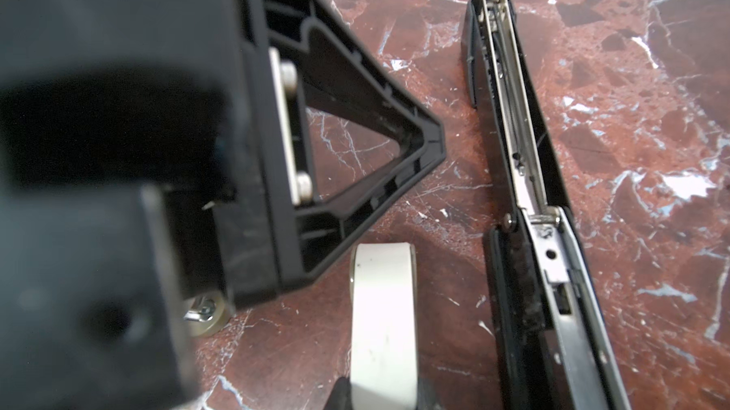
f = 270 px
Q: What is the distance that the fingertips are from the white strip at 384,326?
A: 99 mm
B: 24 mm
C: 48 mm
A: B
